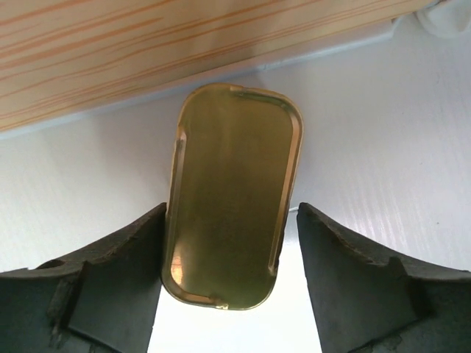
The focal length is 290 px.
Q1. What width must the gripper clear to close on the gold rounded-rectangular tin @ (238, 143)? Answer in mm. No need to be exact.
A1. Something like 48 mm.

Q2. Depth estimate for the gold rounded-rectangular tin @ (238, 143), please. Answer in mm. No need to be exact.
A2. Approximately 114 mm.

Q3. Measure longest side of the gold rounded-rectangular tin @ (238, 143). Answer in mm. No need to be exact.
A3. 93 mm or so.

